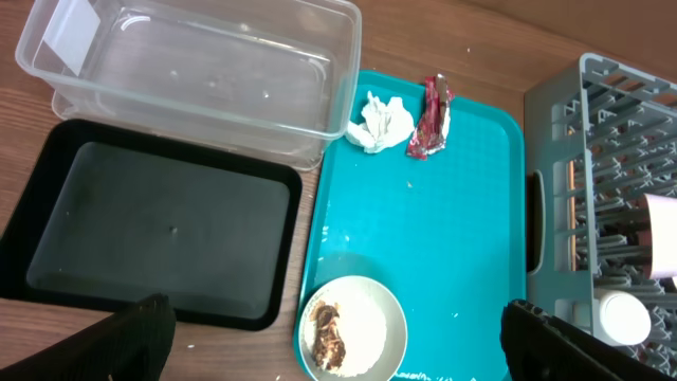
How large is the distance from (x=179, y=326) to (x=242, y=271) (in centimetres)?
8.6

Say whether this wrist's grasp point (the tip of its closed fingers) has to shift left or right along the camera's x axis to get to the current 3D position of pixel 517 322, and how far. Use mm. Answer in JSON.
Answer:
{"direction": "right", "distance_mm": 47}

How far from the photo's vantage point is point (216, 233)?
1.319 ft

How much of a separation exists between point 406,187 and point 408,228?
5.6 centimetres

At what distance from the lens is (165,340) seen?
9.2 centimetres

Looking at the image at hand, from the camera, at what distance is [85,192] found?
38.0 centimetres

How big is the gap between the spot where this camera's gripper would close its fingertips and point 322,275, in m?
0.33

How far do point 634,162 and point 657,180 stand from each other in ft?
0.14

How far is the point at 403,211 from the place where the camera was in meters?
0.47

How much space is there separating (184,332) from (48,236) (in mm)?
176

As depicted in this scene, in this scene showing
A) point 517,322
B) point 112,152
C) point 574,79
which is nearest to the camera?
point 517,322

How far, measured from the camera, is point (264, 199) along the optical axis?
42.6cm

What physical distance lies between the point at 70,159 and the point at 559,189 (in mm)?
613

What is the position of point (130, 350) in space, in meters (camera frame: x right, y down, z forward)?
(-0.047, 0.036, 0.076)

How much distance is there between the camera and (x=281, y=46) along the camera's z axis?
1.593 ft

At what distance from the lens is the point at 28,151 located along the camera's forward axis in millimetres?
379

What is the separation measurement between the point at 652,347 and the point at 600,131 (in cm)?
33.5

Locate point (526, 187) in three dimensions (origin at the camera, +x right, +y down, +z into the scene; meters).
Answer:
(0.282, -0.006, 0.518)

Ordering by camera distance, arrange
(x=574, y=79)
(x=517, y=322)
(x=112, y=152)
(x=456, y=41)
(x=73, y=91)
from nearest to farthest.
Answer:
1. (x=517, y=322)
2. (x=73, y=91)
3. (x=112, y=152)
4. (x=574, y=79)
5. (x=456, y=41)

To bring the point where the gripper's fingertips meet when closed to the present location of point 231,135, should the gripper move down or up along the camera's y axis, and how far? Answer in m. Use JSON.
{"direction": "up", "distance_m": 0.098}

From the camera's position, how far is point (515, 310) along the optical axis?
0.09 meters

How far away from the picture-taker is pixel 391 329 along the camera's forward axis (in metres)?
0.40

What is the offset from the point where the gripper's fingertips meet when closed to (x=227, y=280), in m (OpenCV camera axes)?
(-0.127, 0.068, 0.296)

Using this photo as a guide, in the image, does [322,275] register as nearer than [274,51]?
Yes

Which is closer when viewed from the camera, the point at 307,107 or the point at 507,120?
the point at 307,107

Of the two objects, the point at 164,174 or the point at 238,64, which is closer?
the point at 164,174

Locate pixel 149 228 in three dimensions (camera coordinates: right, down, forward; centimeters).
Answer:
(-21.5, 4.1, 38.6)
